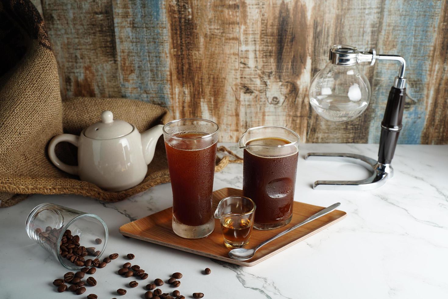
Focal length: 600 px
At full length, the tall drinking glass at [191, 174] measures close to 149 millimetres.
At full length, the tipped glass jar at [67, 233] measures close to 101 millimetres.
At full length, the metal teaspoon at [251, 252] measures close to 144 millimetres.
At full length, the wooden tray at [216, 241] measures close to 283 millimetres.
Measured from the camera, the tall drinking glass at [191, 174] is 741 millimetres away.
